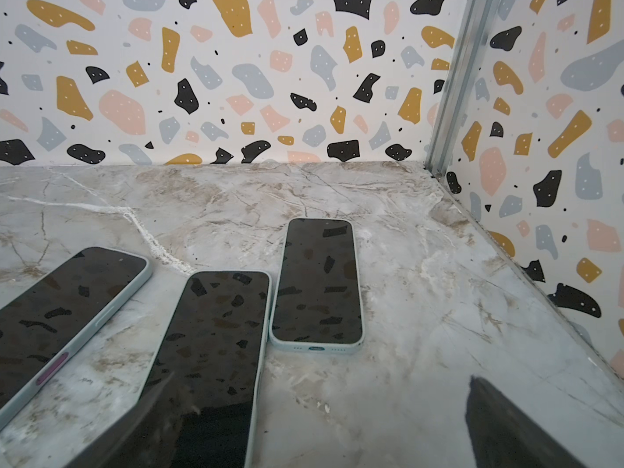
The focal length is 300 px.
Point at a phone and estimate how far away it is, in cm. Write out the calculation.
Location: (212, 350)
Edges: (149, 373), (257, 387)
Size in the image = sqrt((257 - 149)**2 + (387 - 373)**2) = 109 px
Physical size ~ 7.2 cm
Distance = focal length * physical size / size in the image = 300 * 7.2 / 109 = 19.8 cm
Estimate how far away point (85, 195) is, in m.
0.36
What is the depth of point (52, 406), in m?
0.18
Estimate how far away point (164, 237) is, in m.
0.31
